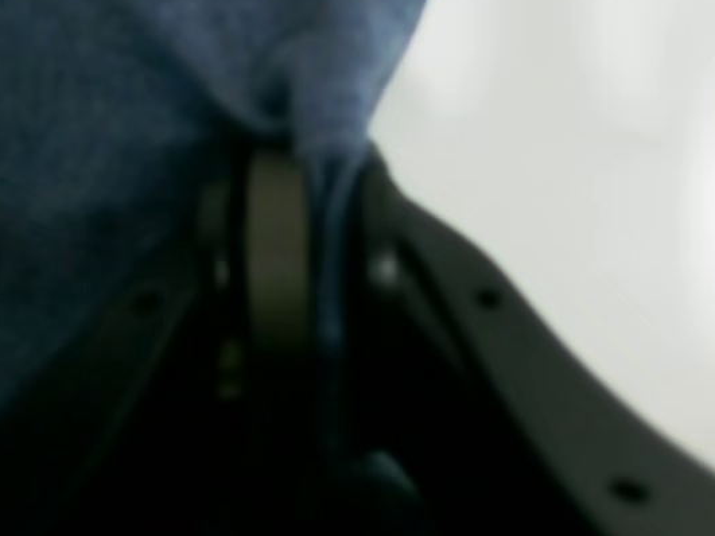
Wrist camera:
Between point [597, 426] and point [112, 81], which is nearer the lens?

point [597, 426]

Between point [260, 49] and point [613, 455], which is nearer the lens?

point [613, 455]

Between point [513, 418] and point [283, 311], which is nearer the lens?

point [513, 418]

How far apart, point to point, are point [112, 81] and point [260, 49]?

about 2.4 cm

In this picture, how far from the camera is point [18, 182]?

about 11.4 cm

